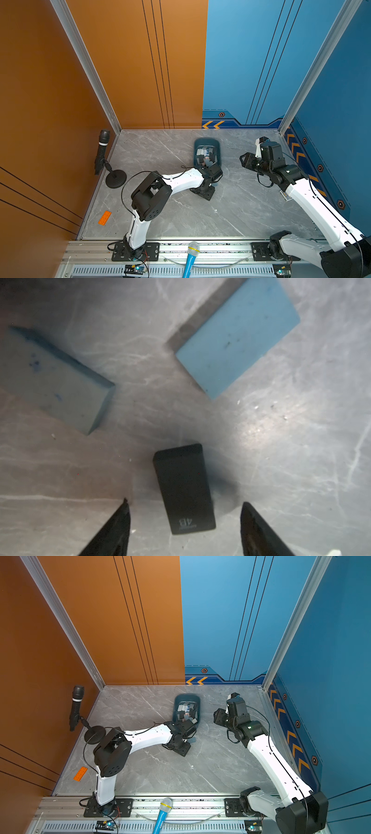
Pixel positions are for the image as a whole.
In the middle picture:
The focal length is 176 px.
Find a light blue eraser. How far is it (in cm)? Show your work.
Location: (237, 331)
Endpoints: (218, 308), (262, 356)
Apparent size = sqrt((262 - 218)^2 + (356 - 308)^2) = 65 px
Actual size: about 2.4 cm
Depth = focal length * actual size / apparent size = 176 * 2.4 / 65 = 6.5 cm
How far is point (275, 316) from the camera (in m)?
0.066
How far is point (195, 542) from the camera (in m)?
0.110
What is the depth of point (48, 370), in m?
0.072
